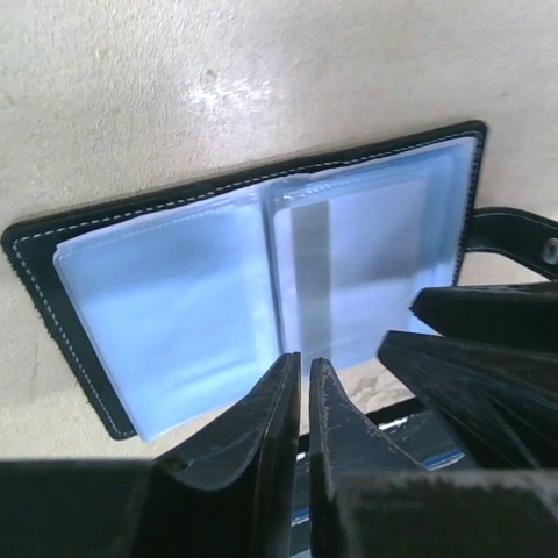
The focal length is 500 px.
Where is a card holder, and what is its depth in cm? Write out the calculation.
Pixel: (199, 278)
Edges: (56, 341), (474, 187)
Size in the image = √((474 − 56)² + (341 − 187)²) = 445 px
Real size ≈ 15.4 cm
Distance from the camera = focal length × real size ÷ size in the image = 500 × 15.4 ÷ 445 = 17.3 cm
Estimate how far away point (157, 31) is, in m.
0.121
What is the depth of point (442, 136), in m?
0.171
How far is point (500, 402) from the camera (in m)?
0.138
